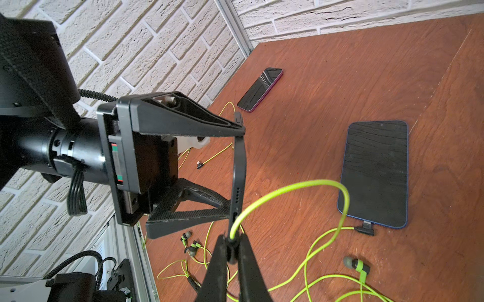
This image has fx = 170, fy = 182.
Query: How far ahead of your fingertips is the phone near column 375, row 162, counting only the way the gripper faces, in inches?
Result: 5.7in.
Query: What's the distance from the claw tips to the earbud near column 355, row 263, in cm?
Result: 18.7cm.
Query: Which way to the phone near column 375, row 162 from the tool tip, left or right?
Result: Right.
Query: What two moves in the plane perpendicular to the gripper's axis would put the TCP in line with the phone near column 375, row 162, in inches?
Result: 7.8in to the right / 1.4in down.
